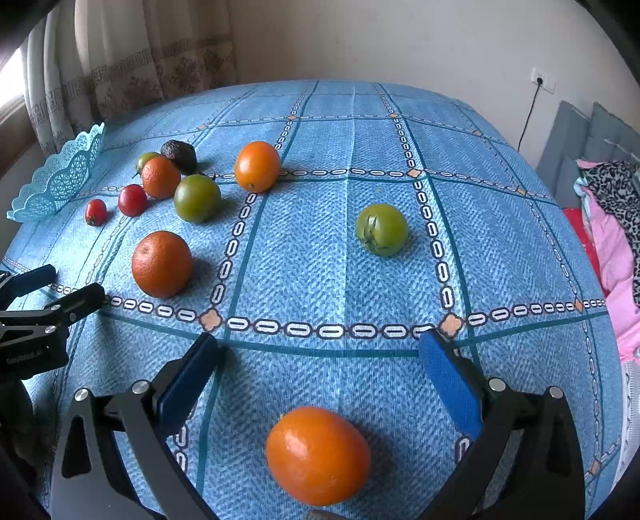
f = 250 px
Question: depth from camera for the point at (435, 106)
In inches, please. Return JSON.
Answer: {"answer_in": 11.8}

Question: Find the distance between the point at (448, 439) and the camera. In inches, please. Return JSON.
Answer: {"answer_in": 3.0}

Question: ok so the point at (446, 308) and the point at (284, 155), which one is further away from the camera in this shot
Return JSON.
Answer: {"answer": "point at (284, 155)"}

Question: Please compare the point at (121, 229) and the point at (367, 264) and say which is nearer to the camera. Return JSON.
Answer: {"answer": "point at (367, 264)"}

Question: From where this photo was taken, how far away is the point at (192, 75) (inches)? Return JSON.
Answer: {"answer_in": 22.9}

Question: Let me check the distance from the point at (435, 106) to the point at (284, 155). In inches, please. Return JSON.
Answer: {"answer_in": 10.9}

